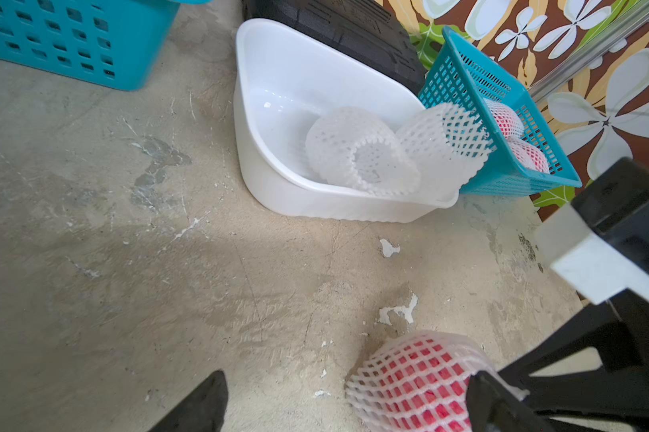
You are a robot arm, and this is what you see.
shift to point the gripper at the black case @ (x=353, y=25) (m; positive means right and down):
(0.004, -0.153)
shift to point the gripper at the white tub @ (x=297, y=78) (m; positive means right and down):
(-0.055, -0.099)
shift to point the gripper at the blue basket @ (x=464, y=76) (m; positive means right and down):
(0.166, -0.105)
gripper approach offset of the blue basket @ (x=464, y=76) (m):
0.380
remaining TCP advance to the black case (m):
0.327
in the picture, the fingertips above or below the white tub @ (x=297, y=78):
below
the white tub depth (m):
0.279
